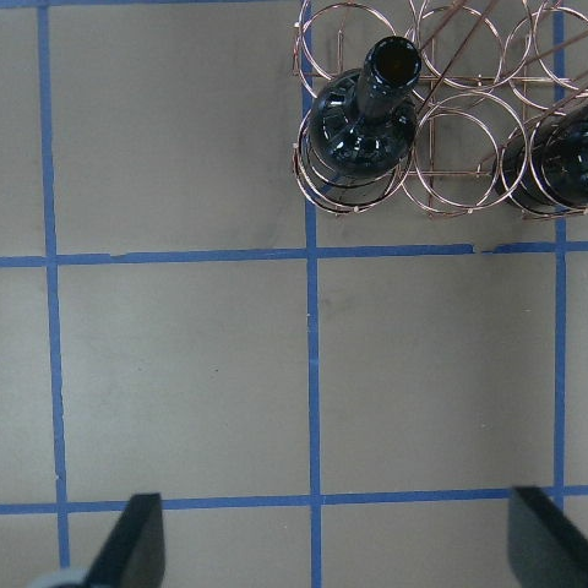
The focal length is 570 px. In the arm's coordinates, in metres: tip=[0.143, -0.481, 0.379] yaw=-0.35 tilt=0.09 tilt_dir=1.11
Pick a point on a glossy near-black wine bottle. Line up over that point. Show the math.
Glossy near-black wine bottle: at (361, 119)
Spot straight below the gripper: (300, 353)
Gap right in the image ~ 0.035 m
Gap up in the image ~ 0.162 m
Image right, in the arm's axes = (cos(yaw), sin(yaw)) = (cos(-0.35), sin(-0.35)) = (0.939, -0.343)
Image up, in the arm's axes = (-sin(yaw), cos(yaw)) = (0.343, 0.939)
Move = gap right * image right + gap up * image up = 0.035 * (0.939, -0.343) + 0.162 * (0.343, 0.939) = (0.088, 0.140) m
Target = tip + move = (0.143, -0.481) + (0.088, 0.140) = (0.231, -0.341) m
Distance to move = sqrt(0.088**2 + 0.140**2) = 0.165 m
Lined up before moving (within 0.02 m)? 0.165 >= 0.02, so no
